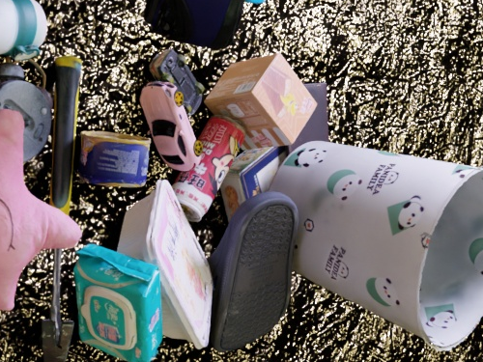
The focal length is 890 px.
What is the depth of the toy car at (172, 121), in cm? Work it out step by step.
Opposite edges: (154, 81), (184, 171)
Real size ≈ 11.5 cm
Size in pixels = sqrt((184 - 154)^2 + (171 - 81)^2) = 95 px
Distance from the camera = focal length * real size / size in pixels = 890 * 11.5 / 95 = 107.7 cm
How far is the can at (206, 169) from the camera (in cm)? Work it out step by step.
Opposite edges: (236, 123), (186, 215)
Real size ≈ 13.3 cm
Size in pixels = sqrt((236 - 186)^2 + (215 - 123)^2) = 105 px
Distance from the camera = focal length * real size / size in pixels = 890 * 13.3 / 105 = 112.7 cm
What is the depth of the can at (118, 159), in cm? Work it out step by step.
Opposite edges: (78, 159), (149, 159)
Real size ≈ 7.6 cm
Size in pixels = 149 - 78 = 71 px
Distance from the camera = focal length * real size / size in pixels = 890 * 7.6 / 71 = 95.3 cm
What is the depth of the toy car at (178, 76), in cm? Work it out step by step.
Opposite edges: (155, 56), (201, 103)
Real size ≈ 8.1 cm
Size in pixels = sqrt((201 - 155)^2 + (103 - 56)^2) = 66 px
Distance from the camera = focal length * real size / size in pixels = 890 * 8.1 / 66 = 109.2 cm
